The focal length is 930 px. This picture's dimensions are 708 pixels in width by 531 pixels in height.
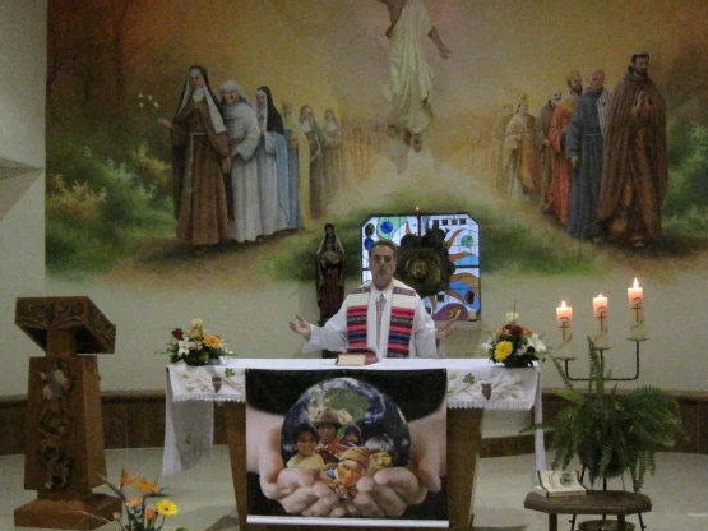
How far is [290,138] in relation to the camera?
10.3m

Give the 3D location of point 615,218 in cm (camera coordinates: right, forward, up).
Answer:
(269, 960, 48)

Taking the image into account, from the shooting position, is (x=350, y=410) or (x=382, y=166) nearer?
(x=350, y=410)

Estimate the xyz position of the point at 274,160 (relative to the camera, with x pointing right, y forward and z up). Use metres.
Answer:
(-0.87, 10.31, 1.15)

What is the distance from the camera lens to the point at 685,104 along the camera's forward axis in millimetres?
9528

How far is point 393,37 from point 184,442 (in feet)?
19.0

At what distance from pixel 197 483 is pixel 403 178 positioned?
4146 millimetres

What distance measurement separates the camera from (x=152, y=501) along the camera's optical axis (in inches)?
276

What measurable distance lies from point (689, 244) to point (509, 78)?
2545 mm

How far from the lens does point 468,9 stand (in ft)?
33.2

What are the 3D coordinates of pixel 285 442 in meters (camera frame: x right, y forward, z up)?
(-0.40, 5.35, -1.02)

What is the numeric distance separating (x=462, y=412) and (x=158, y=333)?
18.8 feet

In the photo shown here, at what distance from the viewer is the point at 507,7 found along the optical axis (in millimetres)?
10030

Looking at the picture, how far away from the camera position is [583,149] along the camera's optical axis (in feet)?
32.0

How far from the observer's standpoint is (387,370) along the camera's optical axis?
207 inches

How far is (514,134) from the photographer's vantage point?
32.6 feet

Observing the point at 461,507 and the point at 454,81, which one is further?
the point at 454,81

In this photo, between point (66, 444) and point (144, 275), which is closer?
point (66, 444)

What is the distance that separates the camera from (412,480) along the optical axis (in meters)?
5.22

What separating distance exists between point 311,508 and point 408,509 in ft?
1.83

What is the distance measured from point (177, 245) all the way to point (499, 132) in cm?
371
